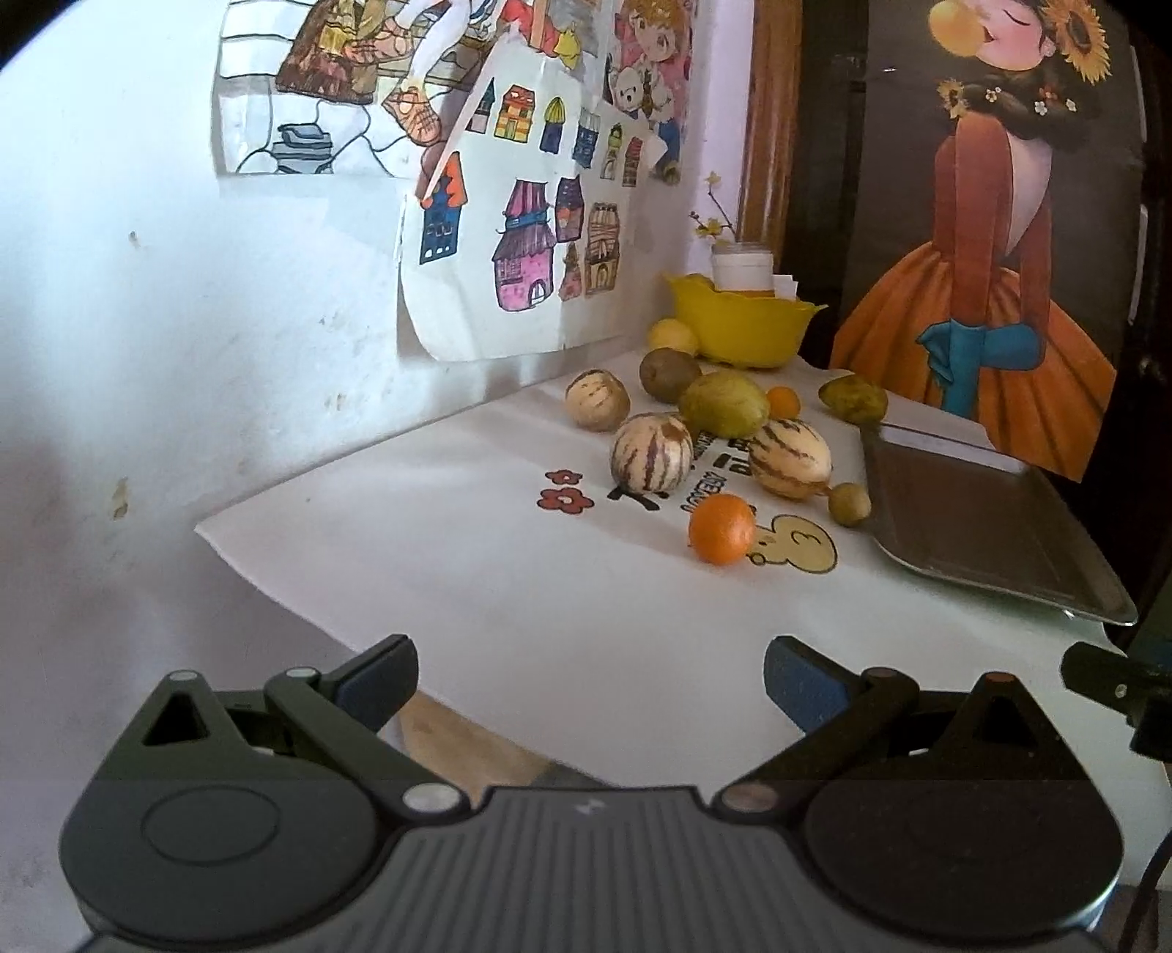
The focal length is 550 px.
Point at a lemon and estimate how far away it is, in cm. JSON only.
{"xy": [669, 332], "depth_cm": 62.2}
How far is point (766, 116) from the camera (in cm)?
62.2
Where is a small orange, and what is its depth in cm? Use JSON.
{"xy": [722, 531], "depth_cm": 24.8}
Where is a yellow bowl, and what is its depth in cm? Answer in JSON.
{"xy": [738, 329], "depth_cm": 61.8}
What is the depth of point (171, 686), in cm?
7.2
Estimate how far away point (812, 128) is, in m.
0.762
